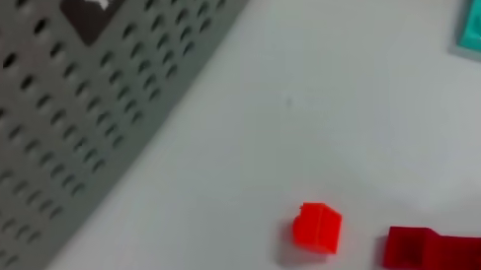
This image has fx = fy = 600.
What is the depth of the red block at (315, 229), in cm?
22.5
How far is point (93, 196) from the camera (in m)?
0.209
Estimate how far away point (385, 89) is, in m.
0.246
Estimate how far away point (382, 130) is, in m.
0.241
